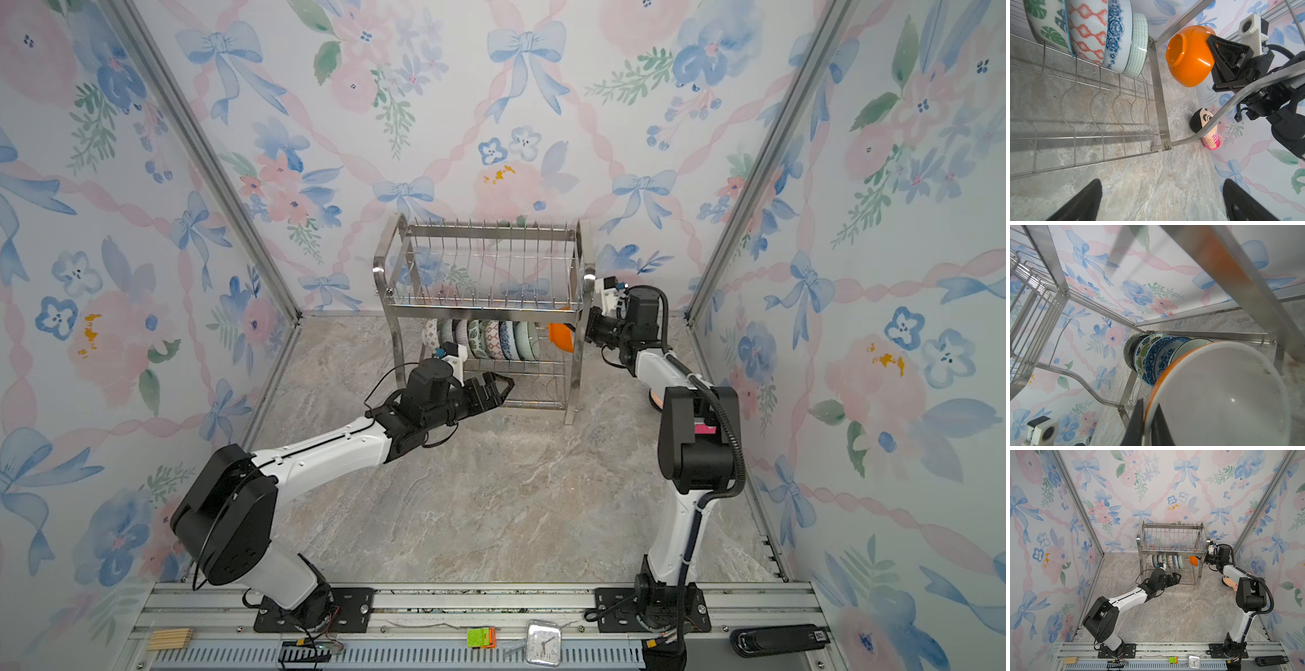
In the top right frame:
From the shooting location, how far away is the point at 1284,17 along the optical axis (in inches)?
18.91

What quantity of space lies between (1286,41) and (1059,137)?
768mm

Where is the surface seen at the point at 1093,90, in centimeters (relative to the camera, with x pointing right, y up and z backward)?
(-12.9, 3.8, -26.5)

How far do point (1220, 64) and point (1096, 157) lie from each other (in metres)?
0.273

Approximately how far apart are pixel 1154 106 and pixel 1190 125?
191 millimetres

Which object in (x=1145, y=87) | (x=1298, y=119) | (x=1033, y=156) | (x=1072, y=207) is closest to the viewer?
(x=1072, y=207)

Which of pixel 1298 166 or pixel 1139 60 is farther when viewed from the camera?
pixel 1298 166

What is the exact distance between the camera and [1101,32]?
177mm

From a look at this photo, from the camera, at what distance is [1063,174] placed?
0.640ft

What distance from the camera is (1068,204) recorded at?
69mm

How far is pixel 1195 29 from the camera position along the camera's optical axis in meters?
0.228

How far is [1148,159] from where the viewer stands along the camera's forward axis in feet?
1.026

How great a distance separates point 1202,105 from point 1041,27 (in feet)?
2.156

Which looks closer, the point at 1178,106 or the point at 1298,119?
the point at 1298,119

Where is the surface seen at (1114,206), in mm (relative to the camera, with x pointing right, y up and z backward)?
(-78, -163, -230)

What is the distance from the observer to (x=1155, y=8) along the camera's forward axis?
0.417 meters

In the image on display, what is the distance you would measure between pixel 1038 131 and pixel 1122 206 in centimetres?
18.4

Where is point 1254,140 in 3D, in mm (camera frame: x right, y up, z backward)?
(416, -122, -517)

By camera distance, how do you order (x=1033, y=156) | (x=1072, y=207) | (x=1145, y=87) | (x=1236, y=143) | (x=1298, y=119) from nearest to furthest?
(x=1072, y=207)
(x=1033, y=156)
(x=1298, y=119)
(x=1145, y=87)
(x=1236, y=143)

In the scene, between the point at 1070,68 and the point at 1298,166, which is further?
the point at 1298,166

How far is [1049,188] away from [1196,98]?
1.929 feet

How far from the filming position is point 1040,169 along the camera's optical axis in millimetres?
180

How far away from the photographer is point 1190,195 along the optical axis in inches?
15.34
